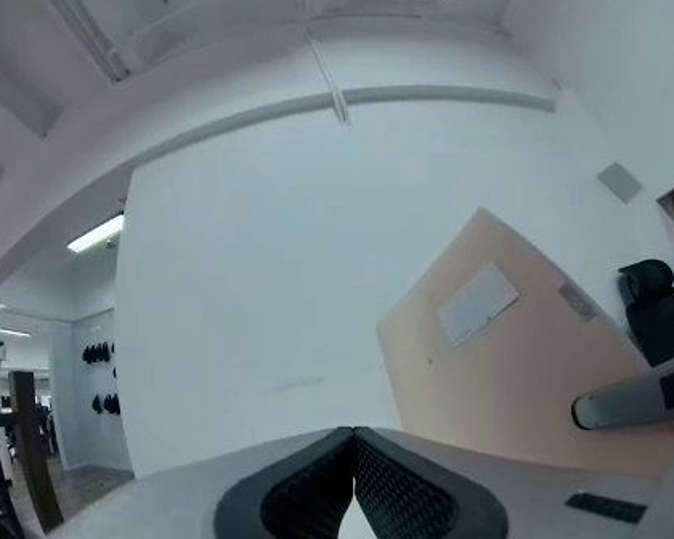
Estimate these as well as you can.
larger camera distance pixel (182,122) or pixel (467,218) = Pixel (182,122)
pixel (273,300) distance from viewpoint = 0.721 metres
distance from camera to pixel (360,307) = 0.695 metres
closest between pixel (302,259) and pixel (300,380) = Pixel (300,380)
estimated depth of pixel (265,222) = 0.823 metres
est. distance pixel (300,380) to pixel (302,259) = 0.370 metres
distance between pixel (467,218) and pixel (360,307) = 0.490 metres
